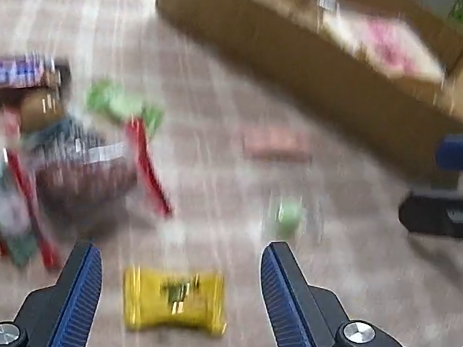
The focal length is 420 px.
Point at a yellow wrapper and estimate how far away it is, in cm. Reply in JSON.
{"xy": [174, 301], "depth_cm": 17.7}
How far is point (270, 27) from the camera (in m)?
0.271
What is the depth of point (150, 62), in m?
0.294
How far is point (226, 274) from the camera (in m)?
0.201
